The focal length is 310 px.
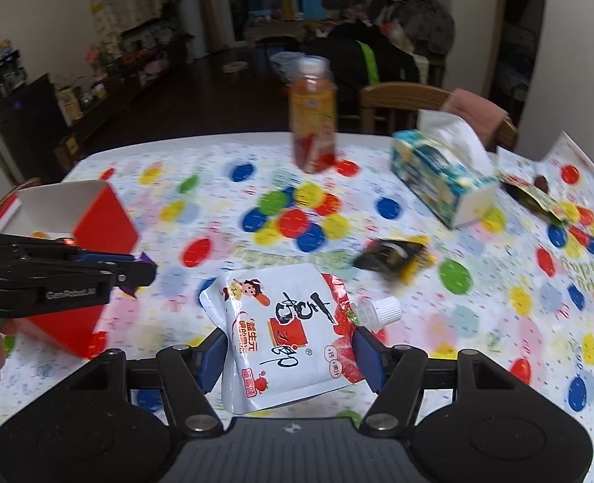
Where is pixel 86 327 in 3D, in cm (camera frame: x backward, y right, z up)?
(-30.8, -26.1, -10.3)

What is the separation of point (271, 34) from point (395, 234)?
336.5 cm

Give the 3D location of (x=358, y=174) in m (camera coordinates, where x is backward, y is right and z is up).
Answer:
(-0.485, 0.100, 0.108)

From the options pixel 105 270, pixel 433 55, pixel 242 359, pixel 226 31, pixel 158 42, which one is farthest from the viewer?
pixel 226 31

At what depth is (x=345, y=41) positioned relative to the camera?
1547mm

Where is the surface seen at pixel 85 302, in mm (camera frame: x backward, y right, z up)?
(-136, -114, -31)

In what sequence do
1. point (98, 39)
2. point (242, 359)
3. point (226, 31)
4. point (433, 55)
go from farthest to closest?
point (226, 31), point (98, 39), point (433, 55), point (242, 359)

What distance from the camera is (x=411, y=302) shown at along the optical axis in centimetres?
32.8

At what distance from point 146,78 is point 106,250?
11.553 feet

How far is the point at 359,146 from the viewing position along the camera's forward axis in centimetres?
54.4

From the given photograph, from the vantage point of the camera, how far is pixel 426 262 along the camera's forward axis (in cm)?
36.2

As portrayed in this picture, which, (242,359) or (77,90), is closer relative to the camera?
(242,359)

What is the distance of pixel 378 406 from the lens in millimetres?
61

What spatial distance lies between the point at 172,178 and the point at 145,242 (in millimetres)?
152

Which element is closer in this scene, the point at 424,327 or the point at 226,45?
the point at 424,327

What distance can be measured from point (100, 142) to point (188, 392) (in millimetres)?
3007

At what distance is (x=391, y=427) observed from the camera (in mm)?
53

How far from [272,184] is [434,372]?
0.429m

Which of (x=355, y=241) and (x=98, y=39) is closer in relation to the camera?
(x=355, y=241)

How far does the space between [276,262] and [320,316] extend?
0.241m

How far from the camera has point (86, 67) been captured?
220.6cm

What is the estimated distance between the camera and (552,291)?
0.304m

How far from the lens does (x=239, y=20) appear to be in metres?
3.808
